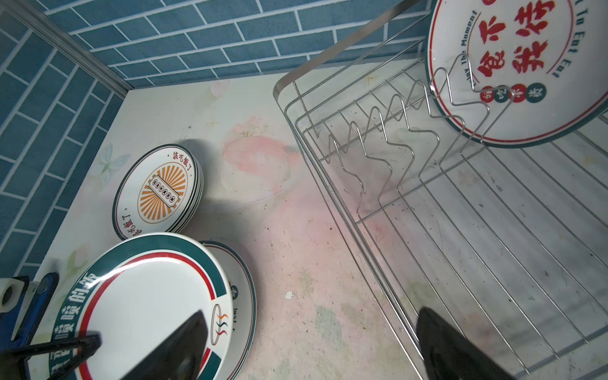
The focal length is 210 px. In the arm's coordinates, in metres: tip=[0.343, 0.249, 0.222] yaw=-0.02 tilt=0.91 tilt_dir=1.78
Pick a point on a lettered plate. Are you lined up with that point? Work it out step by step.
Lettered plate: pixel (533, 45)
Where the gripper would land if lowered straight down: (351, 305)
Gap right in the picture ≈ 0.207 m
Gap up in the picture ≈ 0.223 m
Picture right, in the arm's axes = (cos(yaw), sin(yaw)) = (cos(-0.02), sin(-0.02)) = (1.000, -0.020)
Picture up, in the arm's axes = (-sin(yaw), cos(yaw)) = (0.020, 1.000)
Move = gap right · picture right + gap up · picture up = 0.207 · (1.000, -0.020) + 0.223 · (0.020, 1.000) = (0.211, 0.219) m
Target = tip + move = (0.343, 0.249) + (0.211, 0.219) = (0.554, 0.468) m
Length of the move = √(0.211² + 0.219²) = 0.304 m
Lined up (within 0.02 m)? 0.304 ≥ 0.02, so no
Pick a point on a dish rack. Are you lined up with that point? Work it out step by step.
Dish rack: pixel (473, 227)
Where the gripper would land if lowered straight down: (351, 305)
Gap right in the picture ≈ 0.161 m
Gap up in the picture ≈ 0.085 m
Picture right, in the arm's axes = (cos(yaw), sin(yaw)) = (cos(-0.02), sin(-0.02)) = (1.000, -0.020)
Picture up, in the arm's axes = (-sin(yaw), cos(yaw)) = (0.020, 1.000)
Move = gap right · picture right + gap up · picture up = 0.161 · (1.000, -0.020) + 0.085 · (0.020, 1.000) = (0.163, 0.082) m
Target = tip + move = (0.343, 0.249) + (0.163, 0.082) = (0.506, 0.331) m
Length of the move = √(0.163² + 0.082²) = 0.182 m
Lined up (within 0.02 m)? 0.182 ≥ 0.02, so no
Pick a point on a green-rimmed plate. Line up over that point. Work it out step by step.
Green-rimmed plate: pixel (159, 277)
Where the gripper would land if lowered straight down: (351, 305)
Gap right in the picture ≈ -0.228 m
Gap up in the picture ≈ 0.031 m
Picture right, in the arm's axes = (cos(yaw), sin(yaw)) = (cos(-0.02), sin(-0.02)) = (1.000, -0.020)
Picture up, in the arm's axes = (-sin(yaw), cos(yaw)) = (0.020, 1.000)
Move = gap right · picture right + gap up · picture up = -0.228 · (1.000, -0.020) + 0.031 · (0.020, 1.000) = (-0.227, 0.036) m
Target = tip + move = (0.343, 0.249) + (-0.227, 0.036) = (0.116, 0.285) m
Length of the move = √((-0.227)² + 0.036²) = 0.230 m
Already lined up (within 0.02 m)? 0.230 ≥ 0.02, so no
